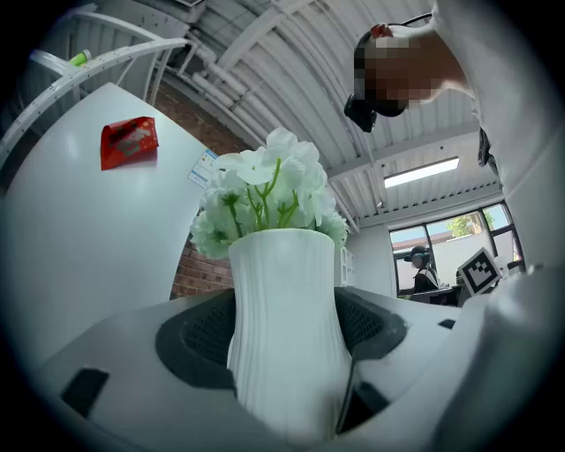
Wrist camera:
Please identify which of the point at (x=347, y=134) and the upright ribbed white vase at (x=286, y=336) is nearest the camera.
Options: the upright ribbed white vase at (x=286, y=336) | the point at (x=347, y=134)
the upright ribbed white vase at (x=286, y=336)
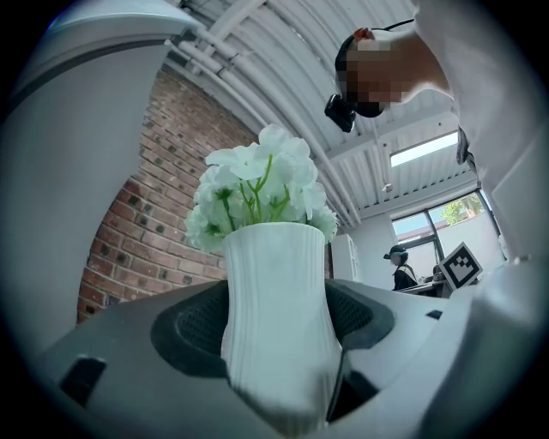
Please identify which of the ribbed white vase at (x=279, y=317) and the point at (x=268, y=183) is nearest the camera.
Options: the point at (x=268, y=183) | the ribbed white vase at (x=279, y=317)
the ribbed white vase at (x=279, y=317)
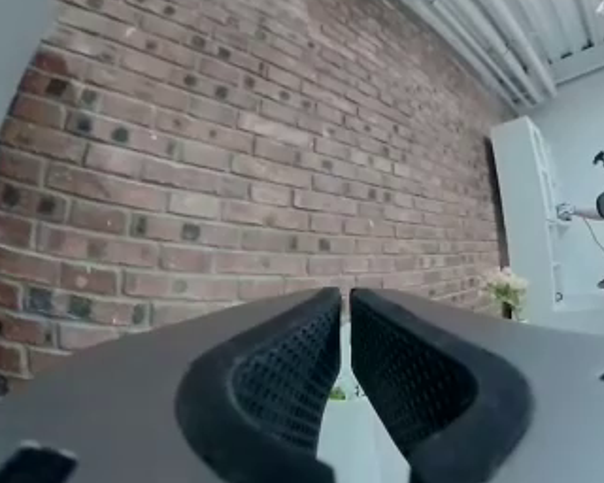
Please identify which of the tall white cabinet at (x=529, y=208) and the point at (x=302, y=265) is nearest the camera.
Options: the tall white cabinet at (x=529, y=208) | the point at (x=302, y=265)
the point at (x=302, y=265)
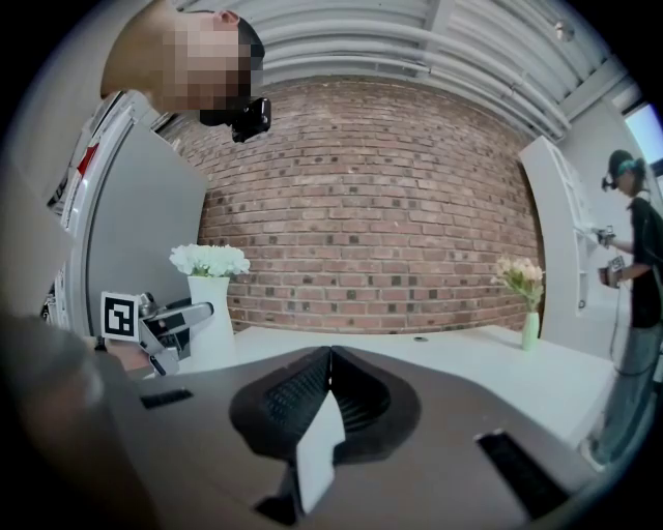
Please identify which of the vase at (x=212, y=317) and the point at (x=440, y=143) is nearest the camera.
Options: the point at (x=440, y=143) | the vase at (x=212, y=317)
the vase at (x=212, y=317)
